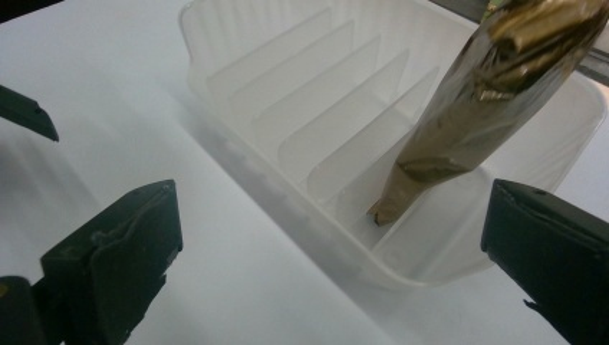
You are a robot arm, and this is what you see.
From where the picture was taken, the brown-gold foil packet at (474, 92) is about 4 in away.
The scene depth at the spot at pixel (556, 68) is 3 in.
Seen from the camera, of the spot at pixel (520, 153) and the spot at pixel (424, 164) the further one is the spot at pixel (520, 153).
In camera coordinates, the spot at pixel (365, 171) has a depth of 7 in.
The camera sees the spot at pixel (316, 275) at a depth of 8 in.
The spot at pixel (558, 298) sits 3 in from the camera.
